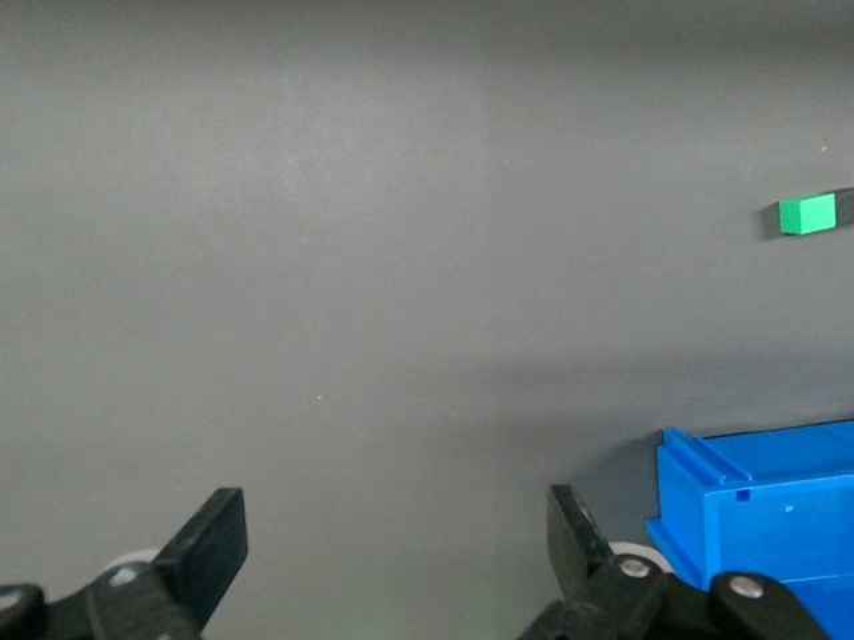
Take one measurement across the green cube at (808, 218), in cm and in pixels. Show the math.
Real size ≈ 3.6 cm
Opposite edges: (805, 197), (810, 232)
Size in pixels = √((810 − 805)² + (232 − 197)²) = 35 px
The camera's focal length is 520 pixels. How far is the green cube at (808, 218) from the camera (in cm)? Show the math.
Depth = focal length × real size / size in pixels = 520 × 3.6 / 35 = 53.5 cm
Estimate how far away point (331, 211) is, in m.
0.569
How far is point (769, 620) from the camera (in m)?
0.089
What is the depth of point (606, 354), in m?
0.596
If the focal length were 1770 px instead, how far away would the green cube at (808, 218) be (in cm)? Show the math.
Depth = focal length × real size / size in pixels = 1770 × 3.6 / 35 = 182.1 cm
